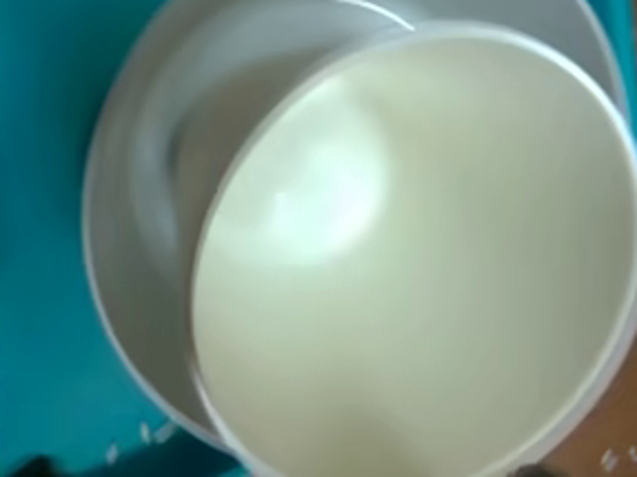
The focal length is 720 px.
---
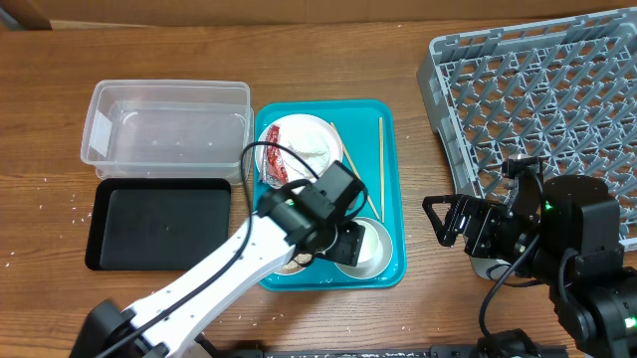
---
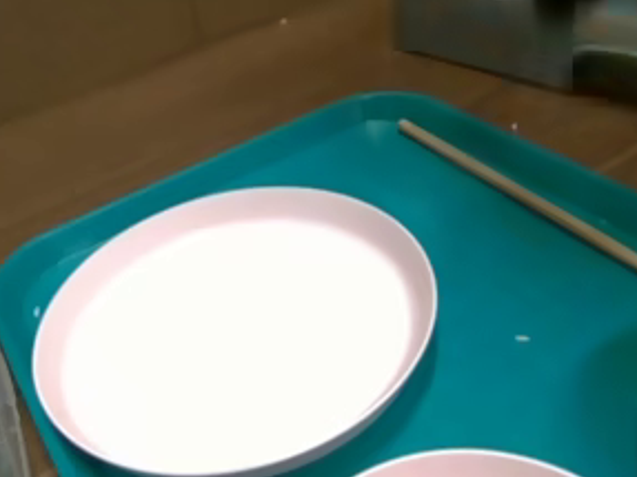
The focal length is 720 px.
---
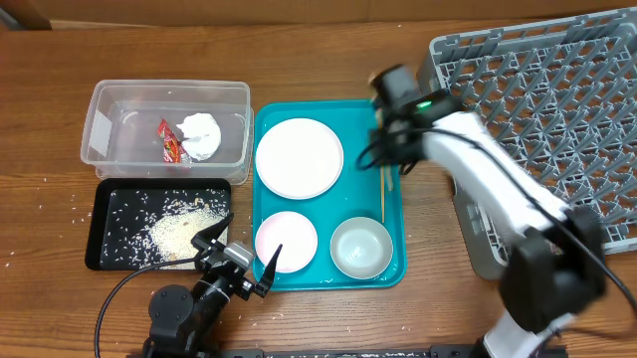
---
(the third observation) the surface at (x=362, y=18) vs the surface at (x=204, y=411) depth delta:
357 mm
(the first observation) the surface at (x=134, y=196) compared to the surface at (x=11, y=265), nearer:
The surface at (x=134, y=196)
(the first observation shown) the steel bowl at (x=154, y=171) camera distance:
161 mm
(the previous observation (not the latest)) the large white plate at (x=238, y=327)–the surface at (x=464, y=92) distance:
272 mm
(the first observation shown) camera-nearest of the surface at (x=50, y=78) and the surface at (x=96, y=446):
The surface at (x=50, y=78)
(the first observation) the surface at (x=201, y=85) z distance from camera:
166 mm
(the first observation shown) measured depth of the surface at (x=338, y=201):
196 mm
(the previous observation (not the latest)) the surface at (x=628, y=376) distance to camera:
299 mm
